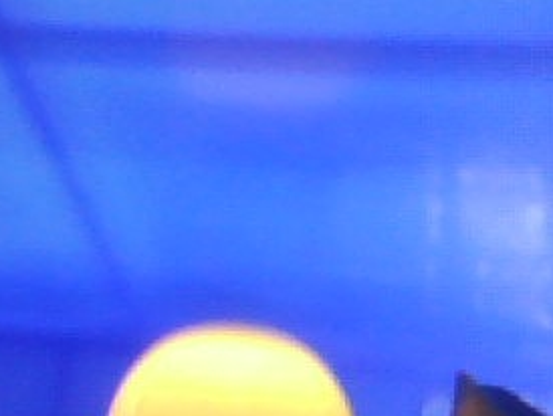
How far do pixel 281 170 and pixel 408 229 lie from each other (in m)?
0.029

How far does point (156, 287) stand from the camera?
0.203 metres

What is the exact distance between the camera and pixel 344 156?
0.485 ft

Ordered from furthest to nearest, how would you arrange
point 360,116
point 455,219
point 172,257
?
1. point 172,257
2. point 455,219
3. point 360,116

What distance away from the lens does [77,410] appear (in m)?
0.228

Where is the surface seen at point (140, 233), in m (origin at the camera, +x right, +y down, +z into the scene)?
(-0.024, 0.005, 0.178)

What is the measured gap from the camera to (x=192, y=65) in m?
0.128

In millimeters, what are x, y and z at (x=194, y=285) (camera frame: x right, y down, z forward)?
(-16, 16, 200)

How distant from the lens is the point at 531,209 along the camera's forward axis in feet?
0.525

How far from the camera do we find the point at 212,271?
0.193m

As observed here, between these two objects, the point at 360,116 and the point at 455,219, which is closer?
the point at 360,116

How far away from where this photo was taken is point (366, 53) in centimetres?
12.4

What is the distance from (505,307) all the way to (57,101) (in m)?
0.103

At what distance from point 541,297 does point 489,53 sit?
8.2 cm

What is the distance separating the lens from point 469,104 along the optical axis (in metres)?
0.133

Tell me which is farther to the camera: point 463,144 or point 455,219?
point 455,219

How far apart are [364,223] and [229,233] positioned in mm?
24

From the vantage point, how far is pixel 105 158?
0.153m

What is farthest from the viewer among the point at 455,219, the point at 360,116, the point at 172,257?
the point at 172,257

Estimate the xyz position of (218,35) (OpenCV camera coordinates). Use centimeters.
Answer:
(-0.7, -2.1, 12.2)

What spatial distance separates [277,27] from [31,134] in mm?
47

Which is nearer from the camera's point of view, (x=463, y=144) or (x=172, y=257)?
(x=463, y=144)

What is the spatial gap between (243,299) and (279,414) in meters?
0.056
